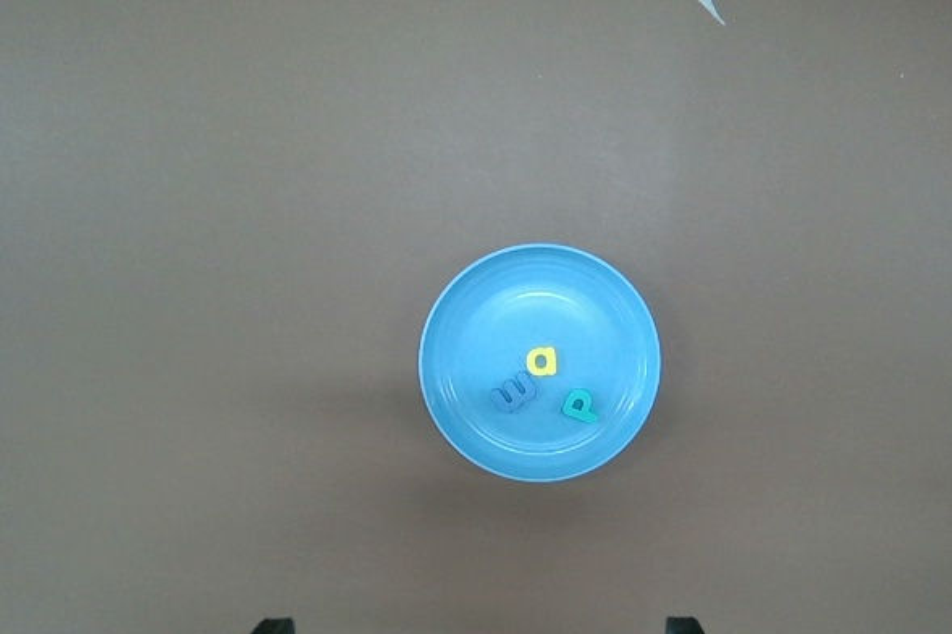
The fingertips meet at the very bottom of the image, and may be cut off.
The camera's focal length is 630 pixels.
What planar nudge makes the fingers point straight at the blue plate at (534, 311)?
=> right 2.0 centimeters; up 10.0 centimeters
Along the approach axis only, how far from the fingertips to the blue plate?
=> 36.9 centimeters
